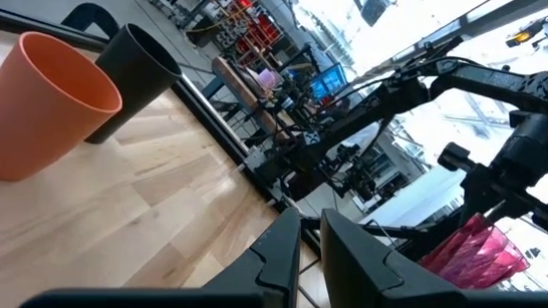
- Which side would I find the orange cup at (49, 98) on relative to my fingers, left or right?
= left
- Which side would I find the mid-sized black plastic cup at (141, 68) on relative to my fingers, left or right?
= left
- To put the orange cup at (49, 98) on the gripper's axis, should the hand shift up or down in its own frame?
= up
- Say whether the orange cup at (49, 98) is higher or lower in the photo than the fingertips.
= higher
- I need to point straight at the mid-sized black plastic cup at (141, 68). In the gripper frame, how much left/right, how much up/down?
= left: 0.160 m, up: 0.038 m
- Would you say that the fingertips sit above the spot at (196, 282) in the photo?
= yes
